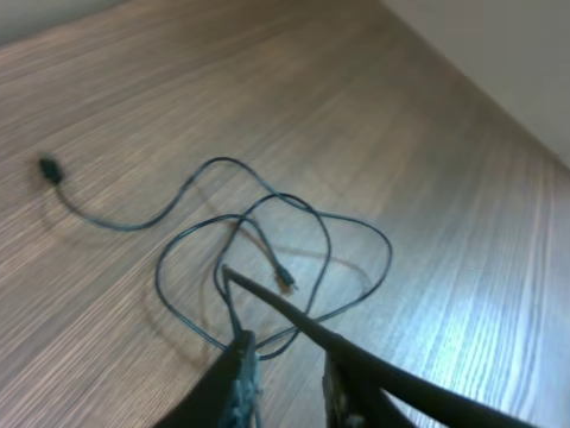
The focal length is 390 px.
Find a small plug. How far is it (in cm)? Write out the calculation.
Position in the image: (51, 170)
Endpoints: (44, 155), (58, 185)
Size in pixels = √((58 - 44)² + (185 - 155)²) = 33 px
Real size ≈ 2.8 cm
Distance = focal length · real size / size in pixels = 390 · 2.8 / 33 = 33.1 cm
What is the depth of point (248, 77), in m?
0.476
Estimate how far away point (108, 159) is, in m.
0.343
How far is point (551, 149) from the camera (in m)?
0.774
